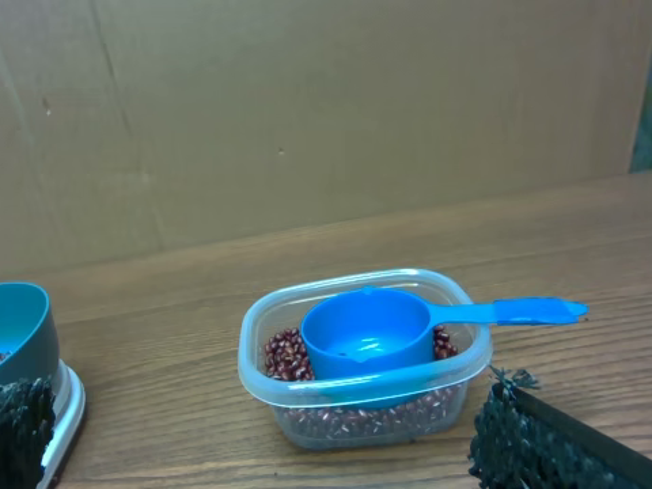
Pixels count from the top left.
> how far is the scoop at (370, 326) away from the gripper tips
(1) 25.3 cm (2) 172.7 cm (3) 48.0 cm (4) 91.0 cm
1
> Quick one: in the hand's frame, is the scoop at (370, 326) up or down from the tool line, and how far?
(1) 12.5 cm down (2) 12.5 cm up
1
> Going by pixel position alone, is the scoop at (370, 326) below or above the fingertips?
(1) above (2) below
1
